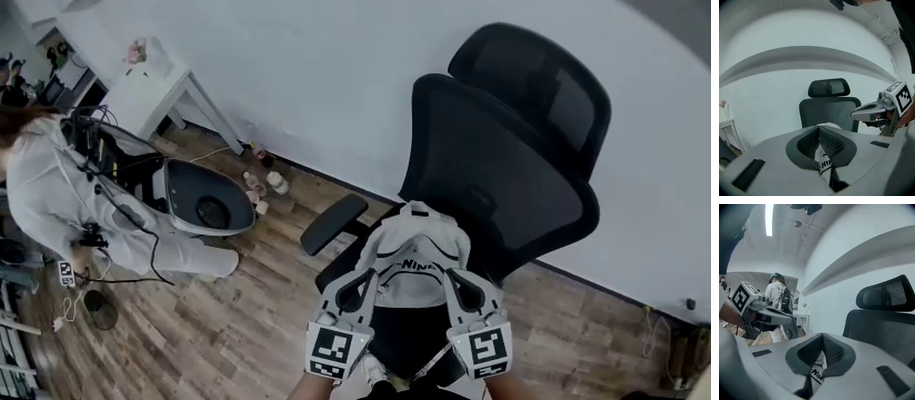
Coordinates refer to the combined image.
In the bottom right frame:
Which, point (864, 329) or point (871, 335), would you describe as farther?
point (864, 329)

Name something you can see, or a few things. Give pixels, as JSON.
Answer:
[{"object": "bag", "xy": [817, 370]}]

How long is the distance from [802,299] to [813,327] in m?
1.291

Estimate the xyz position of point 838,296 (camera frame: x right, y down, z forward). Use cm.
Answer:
(23.9, -6.2, 61.1)

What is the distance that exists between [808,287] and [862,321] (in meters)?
1.314

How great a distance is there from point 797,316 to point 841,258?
1.423 m

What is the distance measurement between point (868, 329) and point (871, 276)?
36.9 cm

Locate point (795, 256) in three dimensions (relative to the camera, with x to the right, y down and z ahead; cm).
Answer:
(-91.2, -182.7, 199.1)

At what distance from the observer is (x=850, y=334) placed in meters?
0.350

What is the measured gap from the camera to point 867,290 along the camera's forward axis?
0.299 m

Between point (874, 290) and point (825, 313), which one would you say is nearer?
point (874, 290)

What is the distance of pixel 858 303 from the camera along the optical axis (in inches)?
13.61

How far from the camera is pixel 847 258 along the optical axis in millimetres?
403

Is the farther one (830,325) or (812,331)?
(812,331)

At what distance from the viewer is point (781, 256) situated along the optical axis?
1.842m

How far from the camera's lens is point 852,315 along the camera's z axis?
1.280 ft

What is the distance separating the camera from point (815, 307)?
1185 millimetres

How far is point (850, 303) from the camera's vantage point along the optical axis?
465 mm
